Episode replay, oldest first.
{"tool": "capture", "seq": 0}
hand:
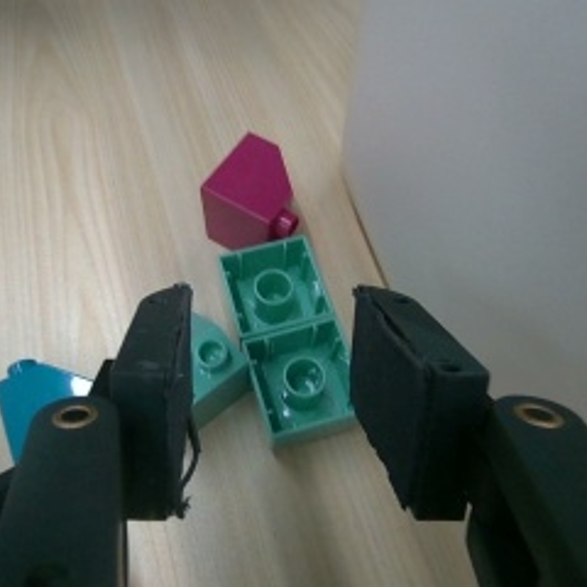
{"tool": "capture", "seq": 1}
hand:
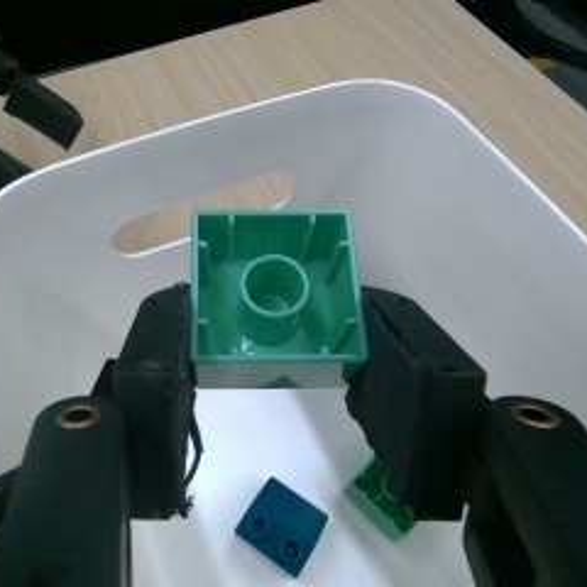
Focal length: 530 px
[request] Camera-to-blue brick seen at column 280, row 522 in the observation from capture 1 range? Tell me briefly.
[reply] Roughly 9.0 inches from the viewpoint.
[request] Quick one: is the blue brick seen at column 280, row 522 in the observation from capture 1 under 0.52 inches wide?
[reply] no
